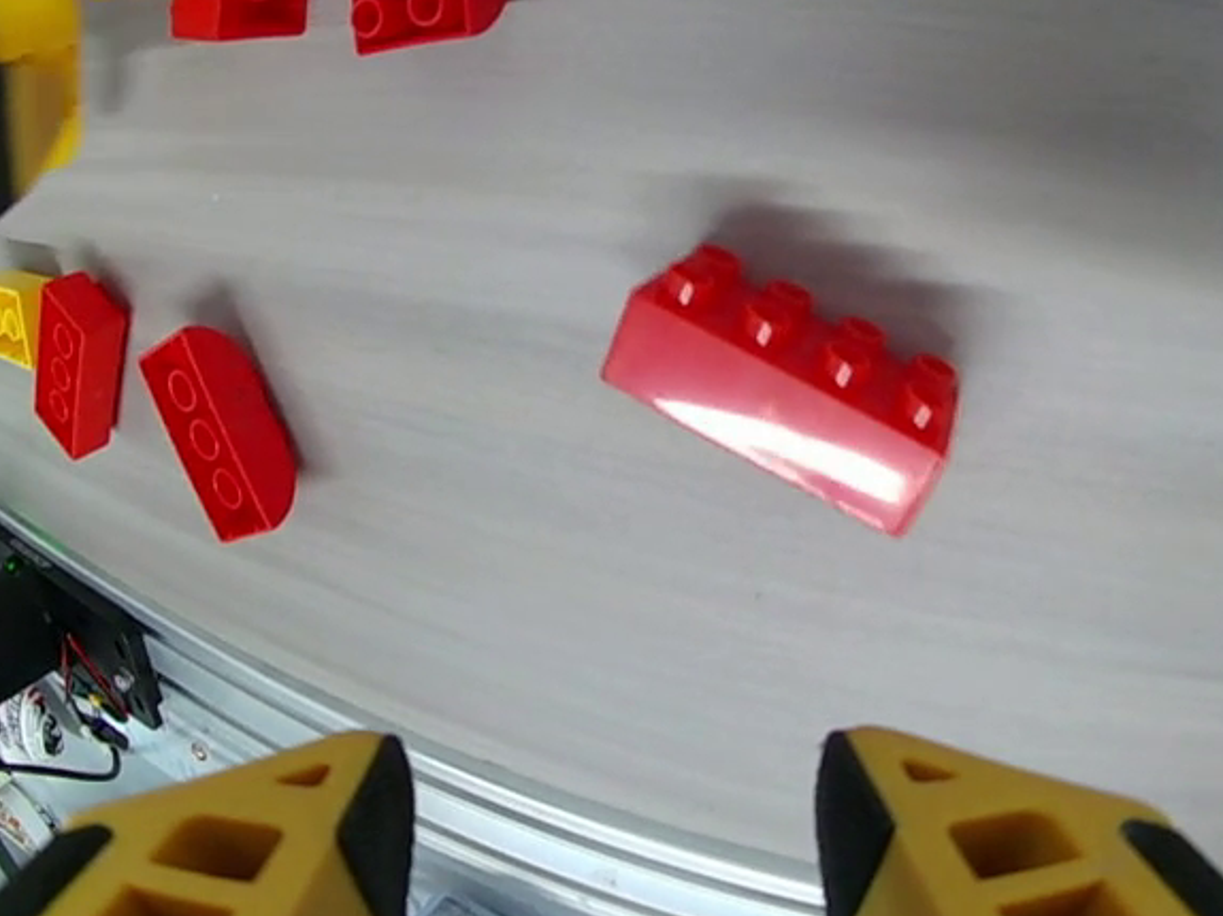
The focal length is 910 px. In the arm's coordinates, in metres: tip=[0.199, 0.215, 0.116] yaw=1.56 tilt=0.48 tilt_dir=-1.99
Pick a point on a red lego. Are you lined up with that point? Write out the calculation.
Red lego: at (804, 395)
Where the gripper would land: (821, 495)
Gap right in the picture ≈ -0.004 m
Gap up in the picture ≈ 0.018 m
Picture right, in the arm's axes = (cos(yaw), sin(yaw)) = (cos(1.56), sin(1.56)) = (0.011, 1.000)
Picture up, in the arm's axes = (-sin(yaw), cos(yaw)) = (-1.000, 0.011)
Move = gap right × picture right + gap up × picture up = -0.004 × (0.011, 1.000) + 0.018 × (-1.000, 0.011) = (-0.018, -0.004) m
New position = tip + move = (0.199, 0.215) + (-0.018, -0.004) = (0.181, 0.211) m
Length of the move = √((-0.018)² + (-0.004)²) = 0.018 m
Lined up (within 0.02 m)? 0.018 < 0.02, so yes
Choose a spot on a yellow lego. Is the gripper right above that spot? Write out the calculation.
Yellow lego: at (9, 297)
Where the gripper would land: (821, 495)
Gap right in the picture ≈ -0.311 m
Gap up in the picture ≈ 0.004 m
Picture right, in the arm's axes = (cos(yaw), sin(yaw)) = (cos(1.56), sin(1.56)) = (0.011, 1.000)
Picture up, in the arm's axes = (-sin(yaw), cos(yaw)) = (-1.000, 0.011)
Move = gap right × picture right + gap up × picture up = -0.311 × (0.011, 1.000) + 0.004 × (-1.000, 0.011) = (-0.007, -0.311) m
New position = tip + move = (0.199, 0.215) + (-0.007, -0.311) = (0.192, -0.096) m
Length of the move = √((-0.007)² + (-0.311)²) = 0.311 m
Lined up (within 0.02 m)? 0.311 ≥ 0.02, so no
